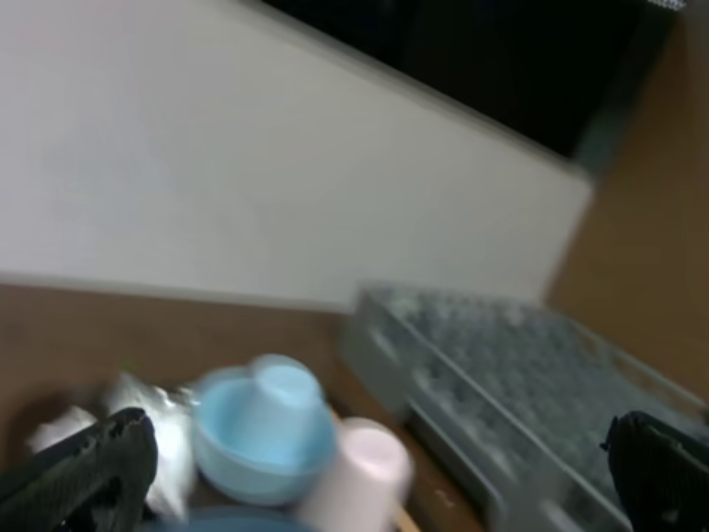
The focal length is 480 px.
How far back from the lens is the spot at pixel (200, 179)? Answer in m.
0.610
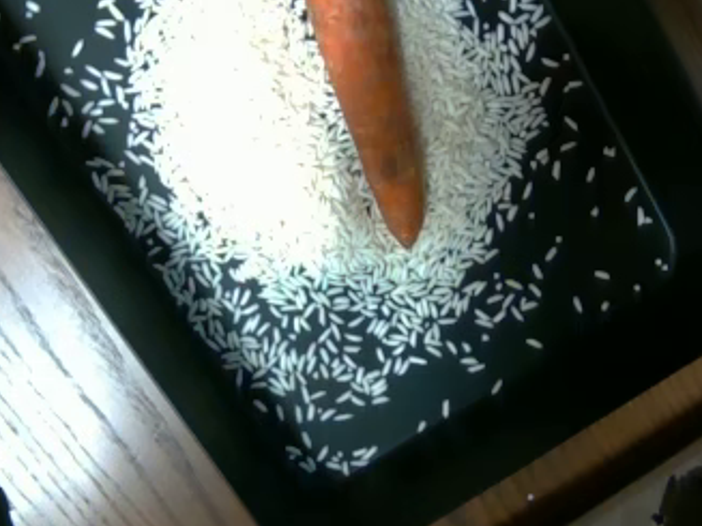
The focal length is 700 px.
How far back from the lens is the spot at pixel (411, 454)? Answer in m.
0.260
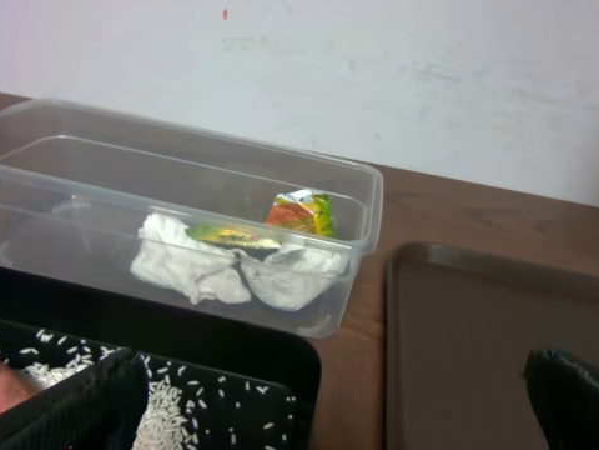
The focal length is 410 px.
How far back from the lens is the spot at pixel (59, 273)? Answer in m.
0.333
